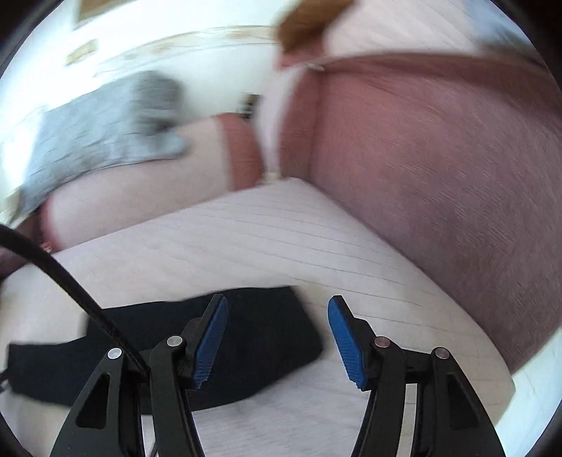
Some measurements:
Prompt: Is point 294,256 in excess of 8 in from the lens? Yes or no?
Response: yes

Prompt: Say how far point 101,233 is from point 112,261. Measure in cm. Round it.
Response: About 22 cm, straight-line.

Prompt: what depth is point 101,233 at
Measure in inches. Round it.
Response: Roughly 19 in.

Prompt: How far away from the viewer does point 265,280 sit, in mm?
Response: Maybe 316 mm.

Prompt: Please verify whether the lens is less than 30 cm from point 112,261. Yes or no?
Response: no

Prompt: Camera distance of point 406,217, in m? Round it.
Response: That's 0.36 m.

